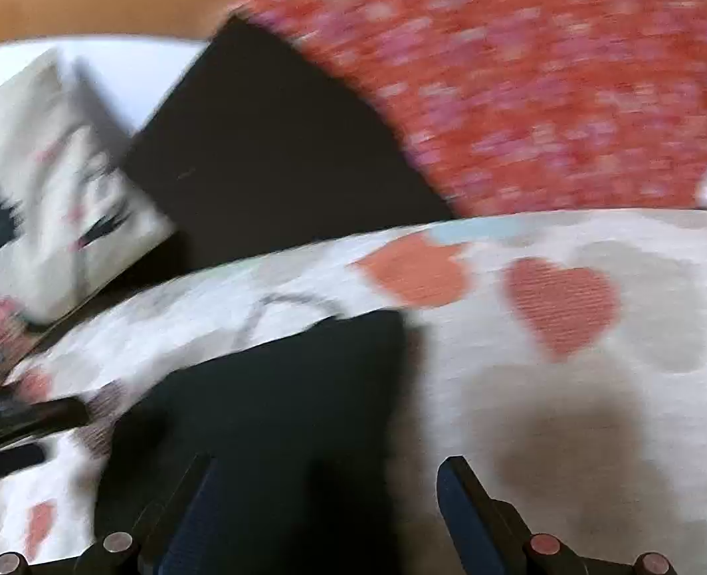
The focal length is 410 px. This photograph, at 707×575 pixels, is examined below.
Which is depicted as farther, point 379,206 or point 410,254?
point 379,206

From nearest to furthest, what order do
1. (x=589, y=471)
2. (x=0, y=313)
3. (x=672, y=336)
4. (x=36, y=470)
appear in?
(x=589, y=471) → (x=672, y=336) → (x=36, y=470) → (x=0, y=313)

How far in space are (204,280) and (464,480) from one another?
0.394 m

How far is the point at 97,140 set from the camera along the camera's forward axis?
0.425m

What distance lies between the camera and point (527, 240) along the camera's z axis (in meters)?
0.324

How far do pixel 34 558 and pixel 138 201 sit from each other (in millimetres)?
389

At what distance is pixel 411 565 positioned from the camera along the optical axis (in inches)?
6.36

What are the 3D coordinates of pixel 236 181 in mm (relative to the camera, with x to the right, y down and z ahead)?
(-121, -115, 412)

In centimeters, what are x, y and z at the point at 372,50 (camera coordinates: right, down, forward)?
(1.9, -21.1, 31.8)

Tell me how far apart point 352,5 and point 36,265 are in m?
0.415

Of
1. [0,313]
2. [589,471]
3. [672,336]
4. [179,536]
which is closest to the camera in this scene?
[179,536]

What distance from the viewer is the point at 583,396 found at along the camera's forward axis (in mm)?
207

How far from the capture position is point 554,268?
28.9cm

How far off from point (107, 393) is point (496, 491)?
0.337 metres

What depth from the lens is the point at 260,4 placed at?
297 mm

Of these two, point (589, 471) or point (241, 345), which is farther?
point (241, 345)

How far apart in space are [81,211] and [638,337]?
20.86 inches

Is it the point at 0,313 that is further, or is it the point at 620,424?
the point at 0,313

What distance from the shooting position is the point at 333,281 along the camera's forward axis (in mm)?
350

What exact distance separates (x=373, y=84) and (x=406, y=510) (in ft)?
1.100

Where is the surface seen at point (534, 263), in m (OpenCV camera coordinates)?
(0.141, -0.022, 0.299)

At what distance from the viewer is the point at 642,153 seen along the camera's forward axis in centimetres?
33.4

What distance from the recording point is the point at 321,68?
33.3 centimetres
